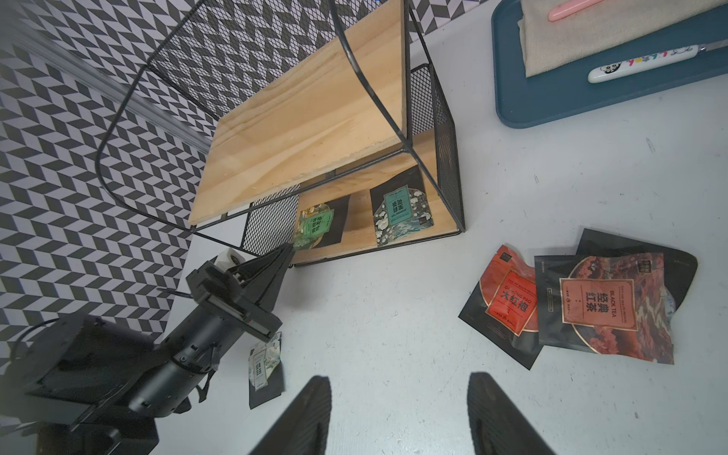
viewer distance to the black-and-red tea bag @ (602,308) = 8.2 inches
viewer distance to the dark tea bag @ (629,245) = 8.8 inches
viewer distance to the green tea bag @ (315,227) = 15.9 inches
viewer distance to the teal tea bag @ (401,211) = 13.1 inches
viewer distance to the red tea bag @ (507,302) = 9.9 inches
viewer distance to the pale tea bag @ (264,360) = 15.1 inches
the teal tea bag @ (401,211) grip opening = 3.0 inches
